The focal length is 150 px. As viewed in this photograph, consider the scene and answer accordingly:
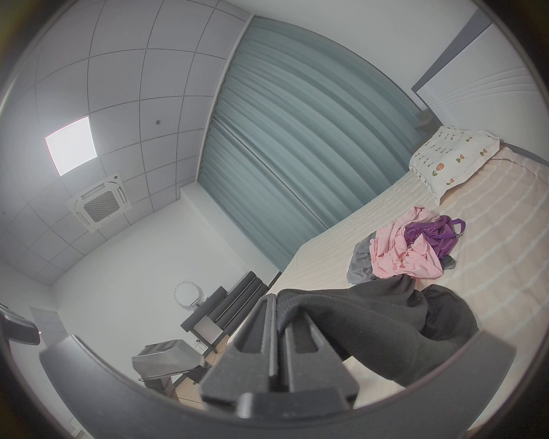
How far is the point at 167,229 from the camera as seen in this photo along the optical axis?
9.114 feet

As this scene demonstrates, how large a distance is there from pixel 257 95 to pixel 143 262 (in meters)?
3.416

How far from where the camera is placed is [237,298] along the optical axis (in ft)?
8.173

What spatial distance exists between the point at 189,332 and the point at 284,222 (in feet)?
8.612

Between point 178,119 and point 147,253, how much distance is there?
249.9 cm

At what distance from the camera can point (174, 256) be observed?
2.603 m

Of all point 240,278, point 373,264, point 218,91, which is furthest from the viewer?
point 240,278

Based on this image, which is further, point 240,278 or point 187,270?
point 240,278

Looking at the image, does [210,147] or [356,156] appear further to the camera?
[210,147]

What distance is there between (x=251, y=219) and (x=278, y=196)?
2.896 ft

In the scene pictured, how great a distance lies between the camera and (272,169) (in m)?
1.990

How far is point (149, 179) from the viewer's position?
2.078m

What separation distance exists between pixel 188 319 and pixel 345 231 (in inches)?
102.56

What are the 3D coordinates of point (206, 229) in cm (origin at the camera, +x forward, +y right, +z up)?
(310.2, -150.2, -20.6)

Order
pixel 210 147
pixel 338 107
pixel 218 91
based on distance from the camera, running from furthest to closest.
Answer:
pixel 210 147, pixel 218 91, pixel 338 107

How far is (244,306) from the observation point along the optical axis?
2.466 m

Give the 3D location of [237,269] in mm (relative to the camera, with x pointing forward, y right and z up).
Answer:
(3063, -781, -1077)

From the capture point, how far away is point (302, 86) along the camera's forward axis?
4.049 feet

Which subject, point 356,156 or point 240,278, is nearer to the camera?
point 356,156

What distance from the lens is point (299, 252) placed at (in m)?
1.769

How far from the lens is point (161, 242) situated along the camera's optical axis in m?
2.597

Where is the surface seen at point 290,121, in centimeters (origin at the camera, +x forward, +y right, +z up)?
(151.6, 19.1, 114.1)

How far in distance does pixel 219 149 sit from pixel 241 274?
99.42 inches
